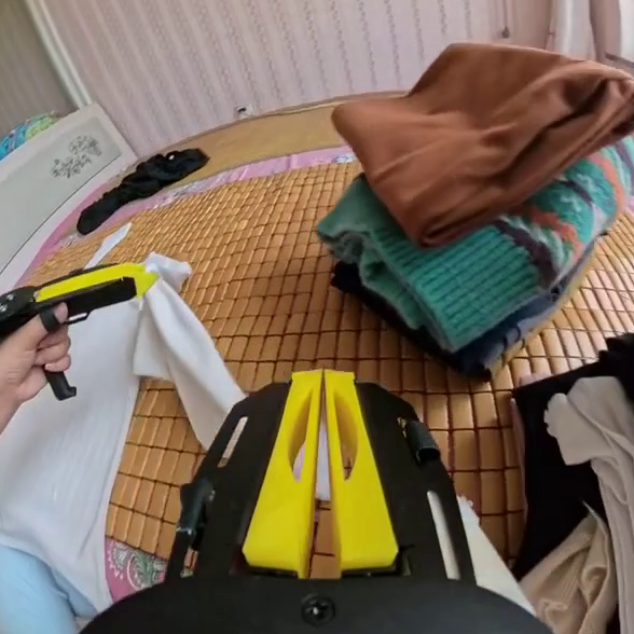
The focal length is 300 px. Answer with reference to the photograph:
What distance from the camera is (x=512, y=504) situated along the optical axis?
21.5 centimetres

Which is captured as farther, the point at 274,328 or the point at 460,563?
the point at 274,328

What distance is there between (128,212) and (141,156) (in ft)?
3.754

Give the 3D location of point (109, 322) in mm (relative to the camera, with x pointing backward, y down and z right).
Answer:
(-550, -3, -432)

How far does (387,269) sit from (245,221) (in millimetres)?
476

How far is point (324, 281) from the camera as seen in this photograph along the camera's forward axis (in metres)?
0.473

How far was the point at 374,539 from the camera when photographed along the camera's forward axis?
0.053 meters

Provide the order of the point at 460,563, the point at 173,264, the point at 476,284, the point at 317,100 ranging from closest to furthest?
the point at 460,563, the point at 476,284, the point at 173,264, the point at 317,100

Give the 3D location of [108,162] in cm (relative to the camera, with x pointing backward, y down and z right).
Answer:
(-155.4, -103.9, -129.7)

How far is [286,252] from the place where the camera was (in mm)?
544

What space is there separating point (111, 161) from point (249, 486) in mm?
2254

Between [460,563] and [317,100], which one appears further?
[317,100]

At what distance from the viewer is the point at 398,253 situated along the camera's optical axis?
0.261m

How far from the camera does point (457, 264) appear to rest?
24.2 centimetres

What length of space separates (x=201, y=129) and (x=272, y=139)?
90.5 centimetres

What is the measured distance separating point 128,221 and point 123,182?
34.7 centimetres

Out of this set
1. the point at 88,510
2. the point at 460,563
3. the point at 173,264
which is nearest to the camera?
the point at 460,563

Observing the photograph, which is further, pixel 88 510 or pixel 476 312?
pixel 88 510

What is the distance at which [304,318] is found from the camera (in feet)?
1.409

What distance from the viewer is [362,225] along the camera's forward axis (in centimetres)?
28.8

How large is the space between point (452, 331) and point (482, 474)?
149 millimetres

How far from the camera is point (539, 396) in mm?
220

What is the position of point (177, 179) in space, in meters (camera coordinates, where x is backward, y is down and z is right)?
(-1.052, -0.544, -0.526)
